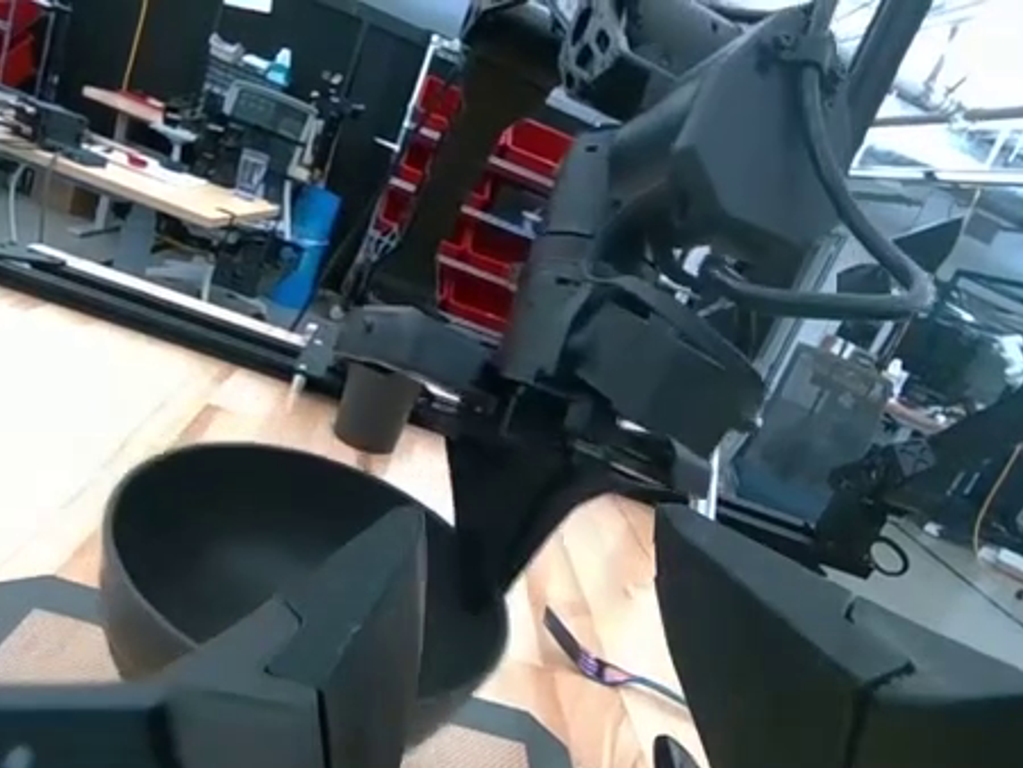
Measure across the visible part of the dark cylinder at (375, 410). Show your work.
True size ~ 5.9 cm
Opposite edges: (341, 401), (404, 419)
Size in the image = sqrt((404 - 341)**2 + (419 - 401)**2) = 66 px
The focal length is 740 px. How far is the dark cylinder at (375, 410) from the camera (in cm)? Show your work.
Depth = focal length * true size / size in the image = 740 * 5.9 / 66 = 66.2 cm
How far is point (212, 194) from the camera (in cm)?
220.4
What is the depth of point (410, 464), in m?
0.669
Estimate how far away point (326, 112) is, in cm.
415.0
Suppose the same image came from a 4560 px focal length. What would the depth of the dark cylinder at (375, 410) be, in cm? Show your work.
Depth = focal length * true size / size in the image = 4560 * 5.9 / 66 = 407.6 cm
